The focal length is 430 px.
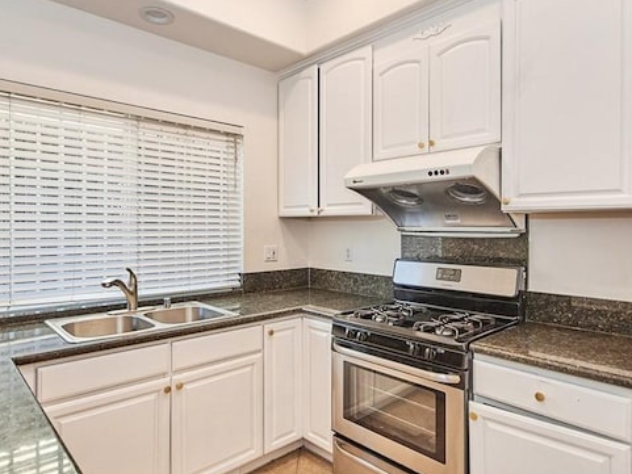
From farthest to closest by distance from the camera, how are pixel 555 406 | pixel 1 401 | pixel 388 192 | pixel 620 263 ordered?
pixel 388 192 → pixel 620 263 → pixel 555 406 → pixel 1 401

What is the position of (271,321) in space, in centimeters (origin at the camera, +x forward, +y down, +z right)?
(237, 47, -25)

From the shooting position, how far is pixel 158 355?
1922 mm

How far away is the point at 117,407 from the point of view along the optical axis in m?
1.80

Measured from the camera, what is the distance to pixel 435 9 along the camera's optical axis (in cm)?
222

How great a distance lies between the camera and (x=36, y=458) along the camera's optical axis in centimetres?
81

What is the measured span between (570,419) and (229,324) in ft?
4.85

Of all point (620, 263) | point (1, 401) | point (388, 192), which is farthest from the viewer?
point (388, 192)

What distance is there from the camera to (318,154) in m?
2.83

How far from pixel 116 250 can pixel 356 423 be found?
5.24 feet

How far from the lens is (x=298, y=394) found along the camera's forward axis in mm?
2504

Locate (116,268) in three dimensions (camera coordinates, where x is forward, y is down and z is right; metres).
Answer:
(2.37, 0.18, -1.13)

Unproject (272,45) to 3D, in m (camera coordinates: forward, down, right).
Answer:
(2.65, -1.19, -0.27)

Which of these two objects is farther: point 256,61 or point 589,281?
point 256,61

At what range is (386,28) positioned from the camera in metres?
2.43

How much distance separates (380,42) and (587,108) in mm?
1191

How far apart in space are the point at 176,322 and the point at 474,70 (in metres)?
2.08

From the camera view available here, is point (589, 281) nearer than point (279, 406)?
Yes

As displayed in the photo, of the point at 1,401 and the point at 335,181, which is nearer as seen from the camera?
the point at 1,401

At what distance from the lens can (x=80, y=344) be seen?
1.69 metres

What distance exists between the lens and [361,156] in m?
2.55

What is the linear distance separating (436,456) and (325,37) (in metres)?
2.36

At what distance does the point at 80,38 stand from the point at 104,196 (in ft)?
2.74
